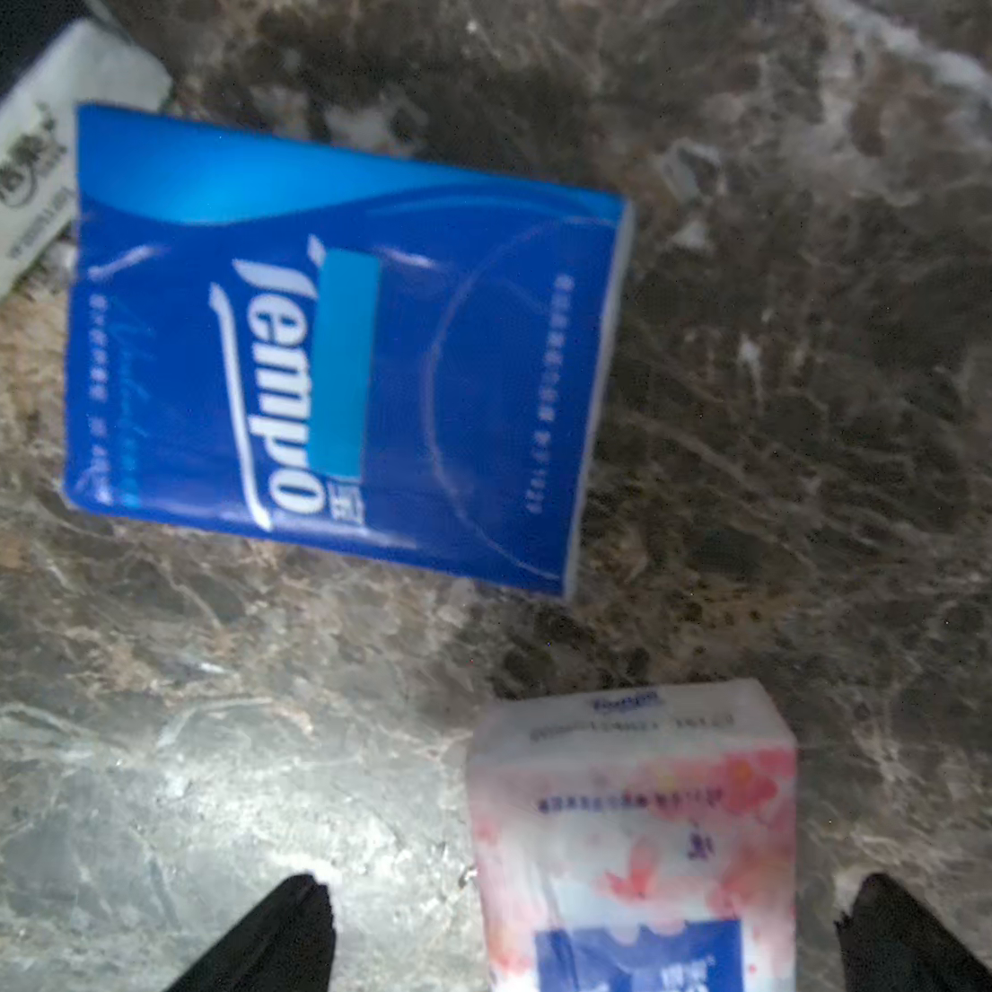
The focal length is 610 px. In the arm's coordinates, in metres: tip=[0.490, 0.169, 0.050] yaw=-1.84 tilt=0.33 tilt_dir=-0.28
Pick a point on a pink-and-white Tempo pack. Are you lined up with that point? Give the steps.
Pink-and-white Tempo pack: at (636, 887)
Where the gripper would land: (583, 891)
Gap right in the image ≈ 0.009 m
Gap up in the image ≈ 0.000 m
Image right, in the arm's axes = (cos(yaw), sin(yaw)) = (cos(-1.84), sin(-1.84)) = (-0.266, -0.964)
Image up, in the arm's axes = (-sin(yaw), cos(yaw)) = (0.964, -0.266)
Move = gap right * image right + gap up * image up = 0.009 * (-0.266, -0.964) + 0.000 * (0.964, -0.266) = (-0.002, -0.009) m
Target = tip + move = (0.490, 0.169) + (-0.002, -0.009) = (0.488, 0.160) m
Length of the move = sqrt((-0.002)^2 + (-0.009)^2) = 0.009 m
Lined up (within 0.02 m)? 0.009 < 0.02, so yes
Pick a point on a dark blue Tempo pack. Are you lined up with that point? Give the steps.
Dark blue Tempo pack: at (342, 344)
Where the gripper would land: (583, 891)
Gap right in the image ≈ -0.033 m
Gap up in the image ≈ 0.077 m
Image right, in the arm's axes = (cos(yaw), sin(yaw)) = (cos(-1.84), sin(-1.84)) = (-0.266, -0.964)
Image up, in the arm's axes = (-sin(yaw), cos(yaw)) = (0.964, -0.266)
Move = gap right * image right + gap up * image up = -0.033 * (-0.266, -0.964) + 0.077 * (0.964, -0.266) = (0.083, 0.011) m
Target = tip + move = (0.490, 0.169) + (0.083, 0.011) = (0.573, 0.180) m
Length of the move = sqrt(0.083^2 + 0.011^2) = 0.084 m
Lined up (within 0.02 m)? 0.084 >= 0.02, so no
